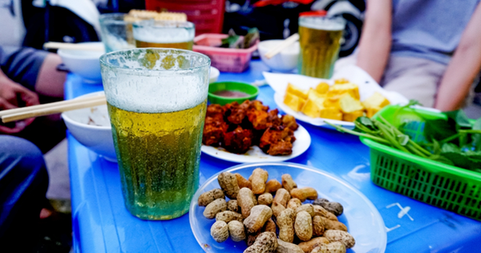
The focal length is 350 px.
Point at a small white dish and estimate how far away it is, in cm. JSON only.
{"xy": [258, 152], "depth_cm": 40.7}
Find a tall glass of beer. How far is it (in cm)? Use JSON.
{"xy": [156, 125], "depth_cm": 27.5}
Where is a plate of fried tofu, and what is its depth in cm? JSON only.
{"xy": [331, 96], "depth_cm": 51.5}
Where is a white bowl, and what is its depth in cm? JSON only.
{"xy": [91, 130], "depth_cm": 33.4}
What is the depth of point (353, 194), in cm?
33.4
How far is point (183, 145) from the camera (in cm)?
29.2
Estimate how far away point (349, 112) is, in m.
0.473
